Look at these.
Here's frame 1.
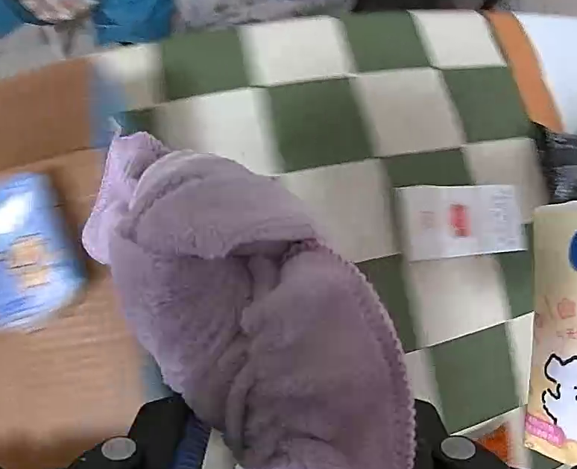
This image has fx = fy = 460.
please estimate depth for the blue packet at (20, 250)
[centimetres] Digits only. 26.6
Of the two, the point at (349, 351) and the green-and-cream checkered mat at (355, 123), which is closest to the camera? point at (349, 351)
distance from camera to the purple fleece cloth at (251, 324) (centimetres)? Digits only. 9.6
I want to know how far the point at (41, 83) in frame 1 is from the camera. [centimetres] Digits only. 22.1
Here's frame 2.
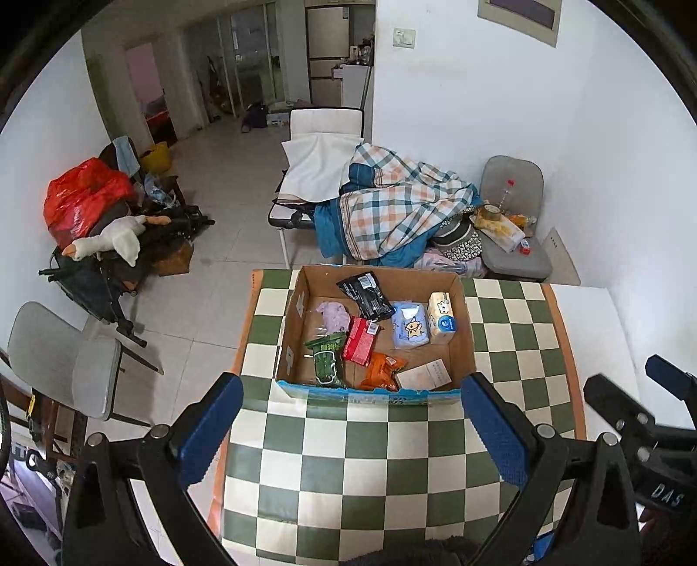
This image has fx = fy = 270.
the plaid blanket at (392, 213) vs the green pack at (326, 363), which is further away plaid blanket
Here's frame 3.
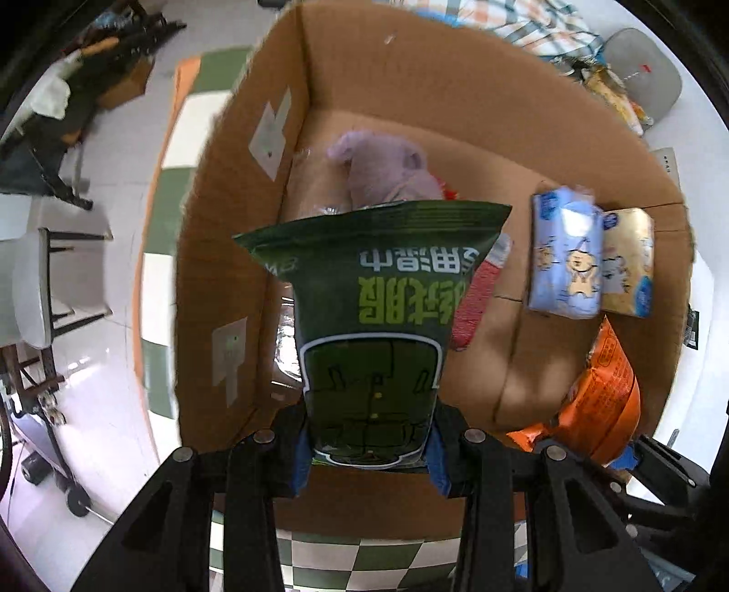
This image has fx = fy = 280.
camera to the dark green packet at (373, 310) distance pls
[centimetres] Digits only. 6.6
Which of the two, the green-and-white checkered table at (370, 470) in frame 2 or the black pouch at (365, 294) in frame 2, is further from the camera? black pouch
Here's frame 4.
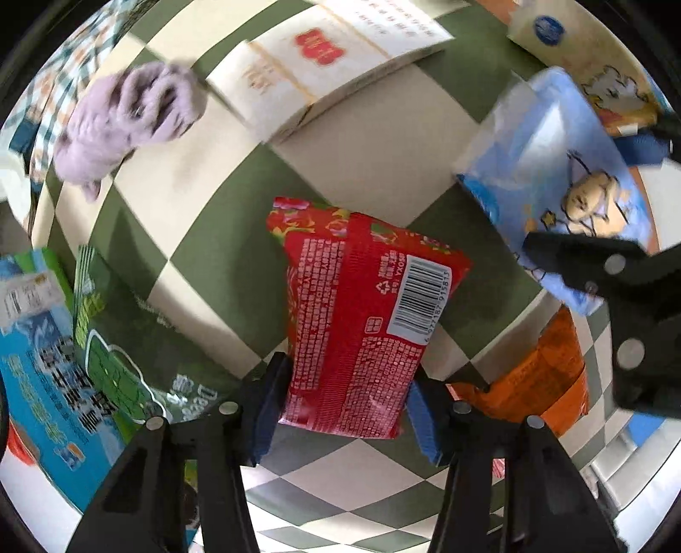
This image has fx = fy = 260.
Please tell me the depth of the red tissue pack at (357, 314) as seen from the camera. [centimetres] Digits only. 8.5
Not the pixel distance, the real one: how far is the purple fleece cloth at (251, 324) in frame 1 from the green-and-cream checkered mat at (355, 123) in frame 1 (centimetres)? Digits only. 27.7
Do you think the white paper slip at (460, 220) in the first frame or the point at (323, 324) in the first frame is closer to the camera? point at (323, 324) in the first frame
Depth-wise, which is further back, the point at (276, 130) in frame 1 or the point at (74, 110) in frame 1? point at (276, 130) in frame 1
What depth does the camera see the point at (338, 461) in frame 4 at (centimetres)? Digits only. 10.8
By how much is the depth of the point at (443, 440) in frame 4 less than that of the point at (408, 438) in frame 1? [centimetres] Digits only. 2.1
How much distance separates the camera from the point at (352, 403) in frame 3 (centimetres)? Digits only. 7.9
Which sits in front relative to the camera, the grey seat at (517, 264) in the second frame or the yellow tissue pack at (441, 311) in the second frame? yellow tissue pack
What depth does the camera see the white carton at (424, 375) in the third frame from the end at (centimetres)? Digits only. 48.5
